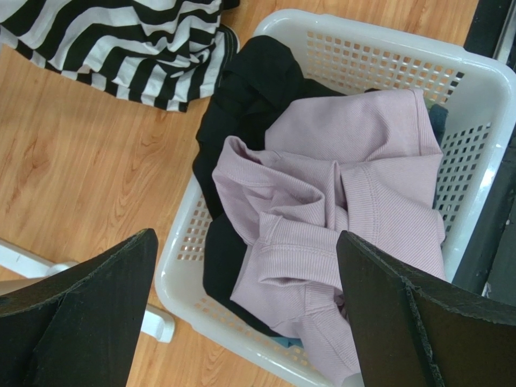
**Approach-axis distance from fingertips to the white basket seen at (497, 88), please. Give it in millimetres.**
201

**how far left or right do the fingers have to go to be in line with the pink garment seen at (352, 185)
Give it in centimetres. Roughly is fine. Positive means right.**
+8

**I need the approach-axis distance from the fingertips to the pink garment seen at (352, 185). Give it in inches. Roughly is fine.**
4

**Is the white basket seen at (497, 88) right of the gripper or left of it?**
right

